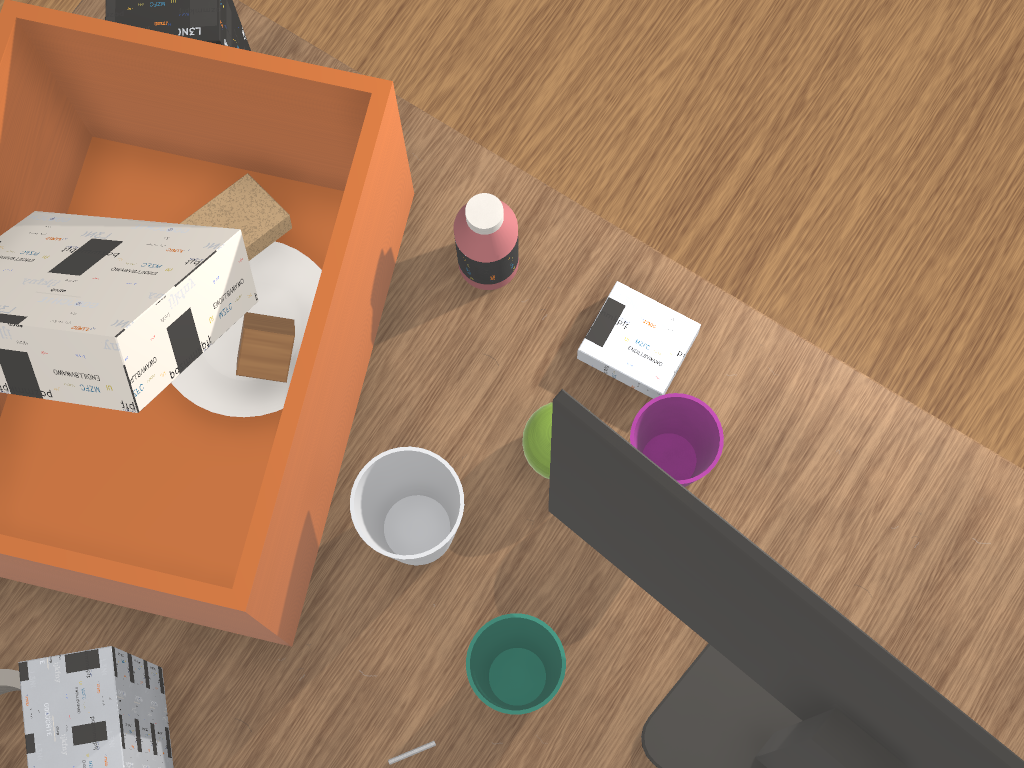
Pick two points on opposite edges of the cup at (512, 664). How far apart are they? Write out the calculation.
True size ≈ 7.3 cm
Edge pixels: (466, 664), (565, 664)
Size in pixels = 565 - 466 = 99 px
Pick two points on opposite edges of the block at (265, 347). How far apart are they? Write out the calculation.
True size ≈ 5.1 cm
Edge pixels: (261, 378), (270, 316)
Size in pixels = √((270 - 261)² + (378 - 316)²) = 63 px
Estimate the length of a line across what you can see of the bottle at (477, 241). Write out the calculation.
True size ≈ 5.0 cm
Edge pixels: (455, 242), (517, 240)
Size in pixels = √((517 - 455)² + (242 - 240)²) = 62 px
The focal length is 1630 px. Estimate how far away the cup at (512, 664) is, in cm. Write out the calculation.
Distance = focal length × true size / size in pixels = 1630 × 7.3 / 99 = 120.2 cm
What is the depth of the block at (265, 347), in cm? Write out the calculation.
Distance = focal length × true size / size in pixels = 1630 × 5.1 / 63 = 132.0 cm
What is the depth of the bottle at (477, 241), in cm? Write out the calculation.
Distance = focal length × true size / size in pixels = 1630 × 5.0 / 62 = 131.5 cm
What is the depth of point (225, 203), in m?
1.368
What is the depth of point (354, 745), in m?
1.289
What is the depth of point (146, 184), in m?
1.413
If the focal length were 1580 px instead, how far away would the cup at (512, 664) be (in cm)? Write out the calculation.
Distance = focal length × true size / size in pixels = 1580 × 7.3 / 99 = 116.5 cm
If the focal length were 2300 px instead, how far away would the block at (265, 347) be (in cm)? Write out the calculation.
Distance = focal length × true size / size in pixels = 2300 × 5.1 / 63 = 186.2 cm
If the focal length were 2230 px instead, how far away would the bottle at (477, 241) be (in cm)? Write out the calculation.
Distance = focal length × true size / size in pixels = 2230 × 5.0 / 62 = 179.8 cm
